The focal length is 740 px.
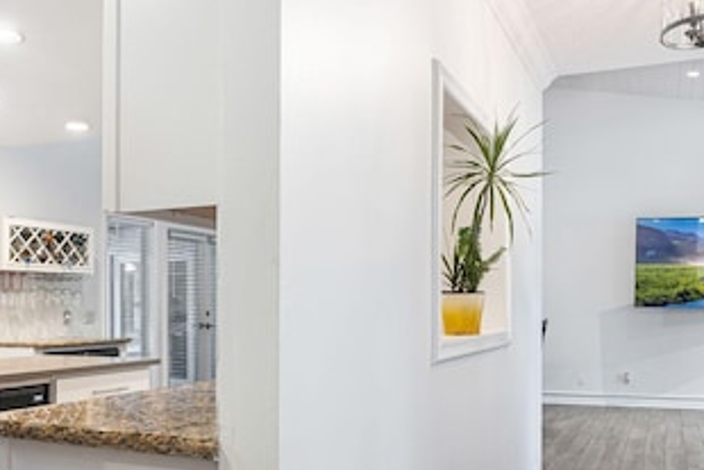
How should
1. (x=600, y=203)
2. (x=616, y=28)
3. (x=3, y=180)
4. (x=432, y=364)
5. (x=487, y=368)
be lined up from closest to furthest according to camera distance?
(x=432, y=364) → (x=487, y=368) → (x=616, y=28) → (x=3, y=180) → (x=600, y=203)

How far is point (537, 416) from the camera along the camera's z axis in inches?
150

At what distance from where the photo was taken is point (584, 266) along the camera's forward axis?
843 centimetres

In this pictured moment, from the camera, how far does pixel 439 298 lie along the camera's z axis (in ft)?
7.22

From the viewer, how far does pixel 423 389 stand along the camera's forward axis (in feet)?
6.77

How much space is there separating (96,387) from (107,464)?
1765 mm

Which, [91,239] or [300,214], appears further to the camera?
[91,239]

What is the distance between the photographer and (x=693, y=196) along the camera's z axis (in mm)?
8127

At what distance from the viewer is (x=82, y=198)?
645cm

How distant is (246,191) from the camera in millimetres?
1366

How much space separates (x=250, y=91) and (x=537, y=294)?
2807mm

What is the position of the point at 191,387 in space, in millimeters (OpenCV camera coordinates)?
(-461, 443, 2129)

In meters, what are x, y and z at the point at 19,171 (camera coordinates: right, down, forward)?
(-2.66, -0.49, 6.13)

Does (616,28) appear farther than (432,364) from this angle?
Yes

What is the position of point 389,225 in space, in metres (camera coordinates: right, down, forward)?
(0.10, -0.02, 1.87)

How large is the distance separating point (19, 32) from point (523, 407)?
2910 mm

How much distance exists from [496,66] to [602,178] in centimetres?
582

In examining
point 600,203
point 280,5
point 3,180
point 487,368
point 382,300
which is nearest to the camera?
point 280,5

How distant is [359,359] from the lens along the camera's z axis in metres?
1.65

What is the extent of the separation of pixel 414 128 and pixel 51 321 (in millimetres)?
4867

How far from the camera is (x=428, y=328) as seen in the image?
211cm

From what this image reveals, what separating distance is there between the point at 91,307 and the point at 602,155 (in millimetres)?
5707

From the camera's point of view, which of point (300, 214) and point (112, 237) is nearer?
point (300, 214)
